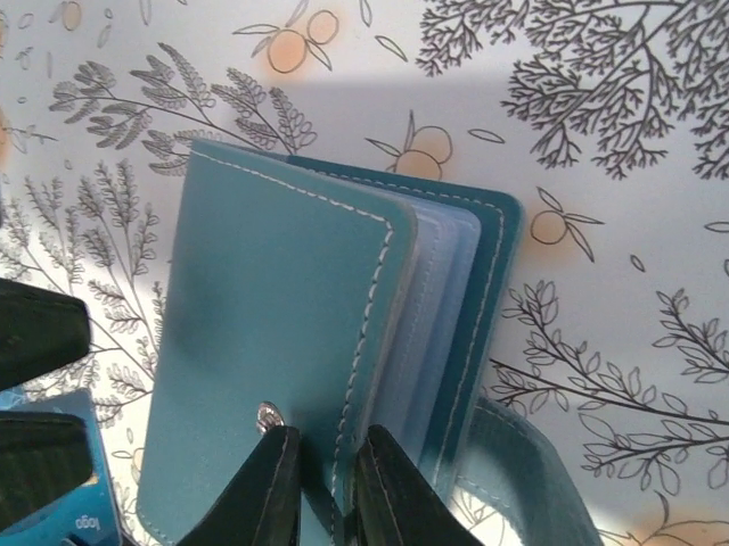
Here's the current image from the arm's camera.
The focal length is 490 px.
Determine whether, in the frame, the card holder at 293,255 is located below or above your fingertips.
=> Above
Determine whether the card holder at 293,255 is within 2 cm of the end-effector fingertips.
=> No
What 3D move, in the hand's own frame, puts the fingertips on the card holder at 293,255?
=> 0.8 cm left, then 3.6 cm up, then 1.4 cm forward
